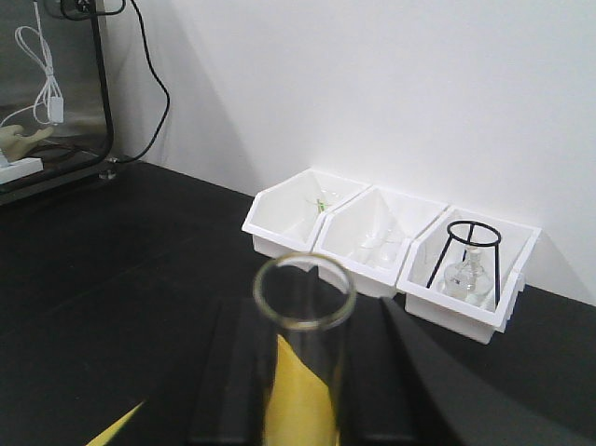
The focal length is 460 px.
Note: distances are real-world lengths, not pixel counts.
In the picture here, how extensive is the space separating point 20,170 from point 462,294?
1.000m

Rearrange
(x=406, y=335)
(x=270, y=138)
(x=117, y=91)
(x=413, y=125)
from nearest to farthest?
1. (x=406, y=335)
2. (x=413, y=125)
3. (x=270, y=138)
4. (x=117, y=91)

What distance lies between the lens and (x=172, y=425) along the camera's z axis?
0.231ft

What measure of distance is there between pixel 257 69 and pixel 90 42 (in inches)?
15.82

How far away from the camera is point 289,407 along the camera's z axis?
0.094 m

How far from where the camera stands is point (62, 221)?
3.309 feet

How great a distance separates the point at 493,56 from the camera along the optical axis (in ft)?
2.404

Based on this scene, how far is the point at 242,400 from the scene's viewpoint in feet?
0.253

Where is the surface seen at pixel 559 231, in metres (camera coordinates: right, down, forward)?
(0.432, 0.014, 0.773)

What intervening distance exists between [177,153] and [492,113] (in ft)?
2.672

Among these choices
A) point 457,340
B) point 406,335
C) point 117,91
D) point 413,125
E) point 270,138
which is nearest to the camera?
point 406,335

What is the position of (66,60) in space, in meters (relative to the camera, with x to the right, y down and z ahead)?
(-0.524, -0.369, 1.044)

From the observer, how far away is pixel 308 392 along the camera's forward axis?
9.4 cm

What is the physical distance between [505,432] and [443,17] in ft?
2.653

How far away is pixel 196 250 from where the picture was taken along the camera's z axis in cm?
90.7

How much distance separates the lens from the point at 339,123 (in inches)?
36.86

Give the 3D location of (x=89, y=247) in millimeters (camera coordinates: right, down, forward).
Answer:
(-408, 47, 909)

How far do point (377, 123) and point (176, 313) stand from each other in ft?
1.655

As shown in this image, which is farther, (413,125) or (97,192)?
(97,192)

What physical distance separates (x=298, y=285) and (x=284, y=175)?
977mm

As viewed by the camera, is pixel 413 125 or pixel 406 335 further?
pixel 413 125

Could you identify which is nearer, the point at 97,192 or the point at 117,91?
the point at 97,192

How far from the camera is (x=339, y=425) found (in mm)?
89
